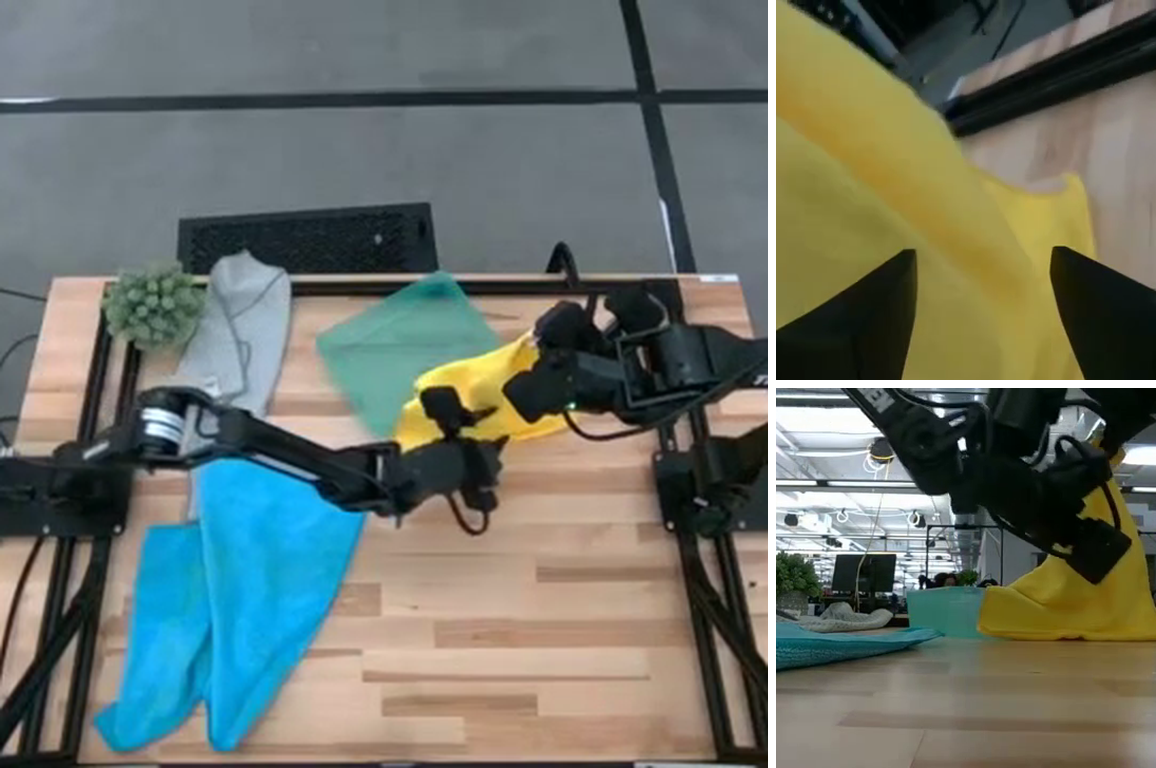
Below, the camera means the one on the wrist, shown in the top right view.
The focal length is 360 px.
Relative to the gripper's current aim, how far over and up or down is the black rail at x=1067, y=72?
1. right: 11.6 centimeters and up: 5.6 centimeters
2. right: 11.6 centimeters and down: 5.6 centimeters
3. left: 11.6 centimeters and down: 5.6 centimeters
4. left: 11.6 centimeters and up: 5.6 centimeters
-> 1
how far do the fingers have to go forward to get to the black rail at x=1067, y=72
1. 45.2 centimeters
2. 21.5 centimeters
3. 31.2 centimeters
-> 3
